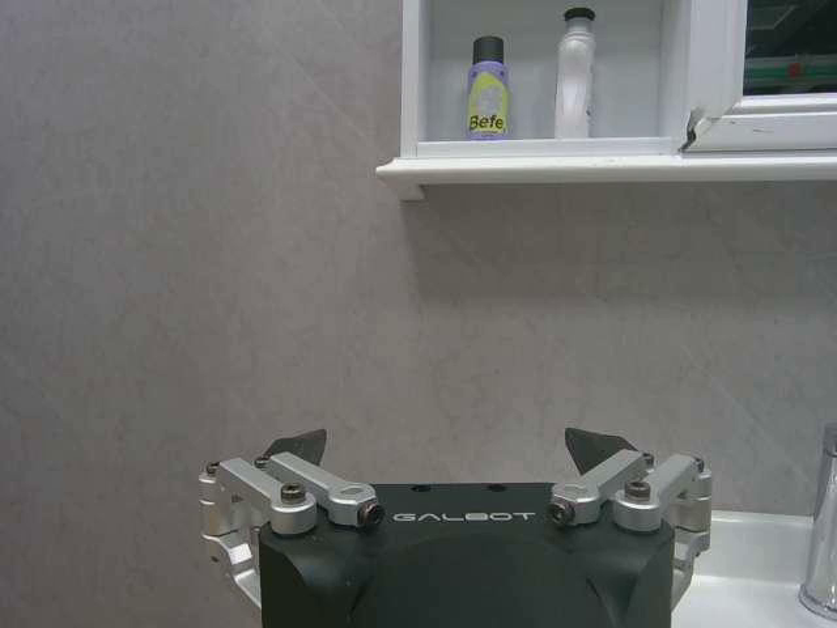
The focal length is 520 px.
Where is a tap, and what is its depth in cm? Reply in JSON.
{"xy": [818, 594], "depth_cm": 52.1}
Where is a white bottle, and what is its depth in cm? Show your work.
Position in the image: (577, 49)
Opposite edges: (557, 72), (591, 74)
Apparent span = √((591 − 557)² + (74 − 72)²) = 34 px
True span ≈ 3.5 cm
Distance from the camera = focal length × true span ÷ apparent span = 520 × 3.5 ÷ 34 = 53.5 cm
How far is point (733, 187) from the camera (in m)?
0.58
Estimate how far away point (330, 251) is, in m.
0.65
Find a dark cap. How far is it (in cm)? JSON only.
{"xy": [487, 46], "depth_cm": 54.9}
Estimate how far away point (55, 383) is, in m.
0.71
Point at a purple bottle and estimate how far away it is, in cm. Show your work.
Position in the image: (489, 75)
Opposite edges: (468, 87), (507, 89)
Apparent span = √((507 − 468)² + (89 − 87)²) = 39 px
True span ≈ 4.2 cm
Distance from the camera = focal length × true span ÷ apparent span = 520 × 4.2 ÷ 39 = 56.0 cm
